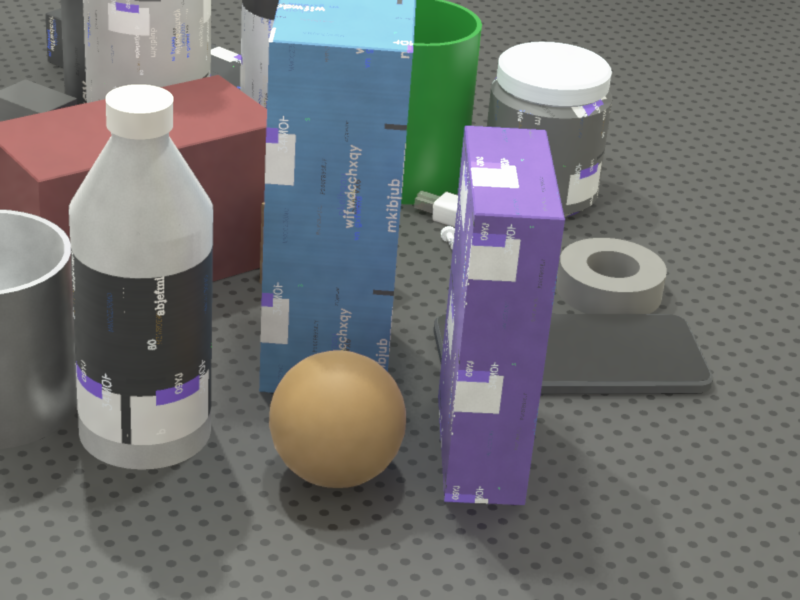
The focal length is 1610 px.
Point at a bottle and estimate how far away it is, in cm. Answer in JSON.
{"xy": [142, 291], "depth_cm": 73.9}
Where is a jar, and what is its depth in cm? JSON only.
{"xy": [558, 107], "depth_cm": 100.1}
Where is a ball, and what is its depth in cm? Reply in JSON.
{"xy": [337, 419], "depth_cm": 75.0}
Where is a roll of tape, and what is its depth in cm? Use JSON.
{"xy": [610, 277], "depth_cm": 94.6}
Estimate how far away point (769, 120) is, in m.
1.198
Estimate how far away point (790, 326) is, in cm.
95.0
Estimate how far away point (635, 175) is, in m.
1.105
